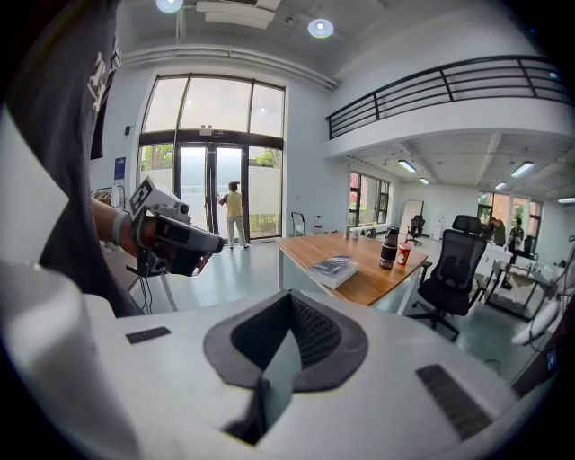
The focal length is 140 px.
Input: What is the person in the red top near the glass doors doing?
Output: The person near the glass doors is wearing a yellow top, not a red one, and is standing there.
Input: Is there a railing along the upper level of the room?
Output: Yes, a dark railing runs along the upper level on the right.
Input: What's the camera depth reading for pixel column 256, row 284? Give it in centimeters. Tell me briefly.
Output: Roughly 182 cm.
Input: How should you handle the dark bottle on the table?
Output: I should grip it firmly around its body and keep it upright in case it holds liquid.
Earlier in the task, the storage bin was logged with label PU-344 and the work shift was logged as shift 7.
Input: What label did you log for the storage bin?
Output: The storage bin was logged with label PU-344.
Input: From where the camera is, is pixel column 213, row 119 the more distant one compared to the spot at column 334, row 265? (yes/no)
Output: Yes.
